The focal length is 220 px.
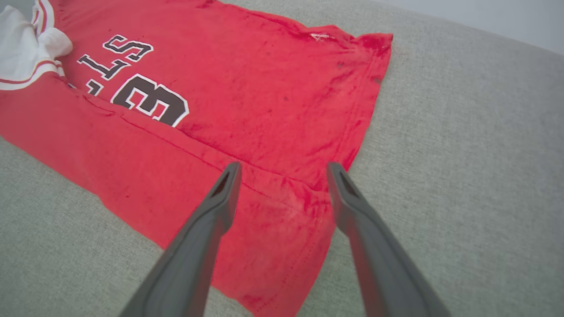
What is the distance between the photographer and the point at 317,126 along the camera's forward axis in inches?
7.15

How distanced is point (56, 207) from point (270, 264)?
7.15 inches

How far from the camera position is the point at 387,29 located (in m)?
0.244

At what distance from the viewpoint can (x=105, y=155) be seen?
0.173 metres

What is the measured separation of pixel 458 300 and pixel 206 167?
197 mm

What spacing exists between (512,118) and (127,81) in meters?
0.370

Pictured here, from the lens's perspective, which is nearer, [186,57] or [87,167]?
[87,167]

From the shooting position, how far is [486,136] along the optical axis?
0.590 feet

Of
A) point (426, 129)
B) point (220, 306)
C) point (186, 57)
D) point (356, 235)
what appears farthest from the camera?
point (186, 57)

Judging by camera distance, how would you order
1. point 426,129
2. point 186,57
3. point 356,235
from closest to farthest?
1. point 356,235
2. point 426,129
3. point 186,57

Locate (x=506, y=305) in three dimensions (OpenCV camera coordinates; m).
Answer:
(0.151, 0.100, 0.131)

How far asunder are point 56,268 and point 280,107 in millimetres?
216

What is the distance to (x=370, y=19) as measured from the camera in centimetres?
25.6

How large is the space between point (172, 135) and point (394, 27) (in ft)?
0.888

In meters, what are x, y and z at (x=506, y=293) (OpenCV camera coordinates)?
(0.152, 0.093, 0.134)

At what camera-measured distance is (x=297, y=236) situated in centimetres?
14.4

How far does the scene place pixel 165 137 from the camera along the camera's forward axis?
0.176 meters

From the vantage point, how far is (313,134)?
0.584ft

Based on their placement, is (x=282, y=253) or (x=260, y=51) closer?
(x=282, y=253)

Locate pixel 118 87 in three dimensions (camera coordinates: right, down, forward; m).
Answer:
(-0.159, -0.068, 0.206)

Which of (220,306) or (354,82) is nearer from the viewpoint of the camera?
(220,306)

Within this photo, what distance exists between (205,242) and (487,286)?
18.7 centimetres

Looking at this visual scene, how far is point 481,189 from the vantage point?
16.1cm
